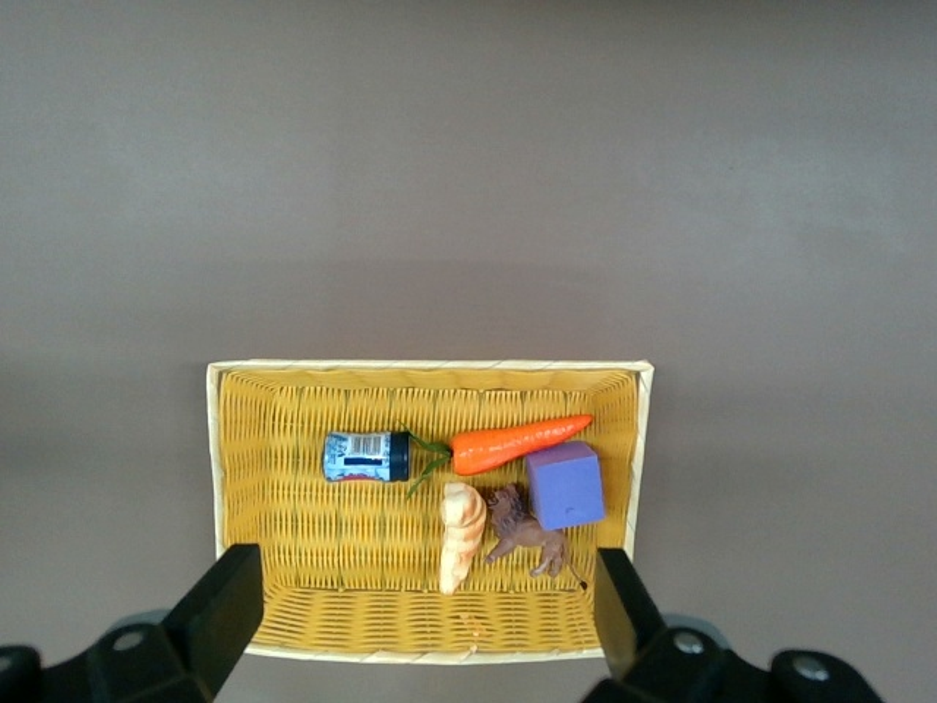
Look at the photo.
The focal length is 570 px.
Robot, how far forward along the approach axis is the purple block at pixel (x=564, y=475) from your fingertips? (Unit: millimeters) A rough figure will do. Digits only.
339
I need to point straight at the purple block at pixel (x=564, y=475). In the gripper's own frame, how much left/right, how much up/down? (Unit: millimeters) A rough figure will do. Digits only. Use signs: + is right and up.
[+97, -90]
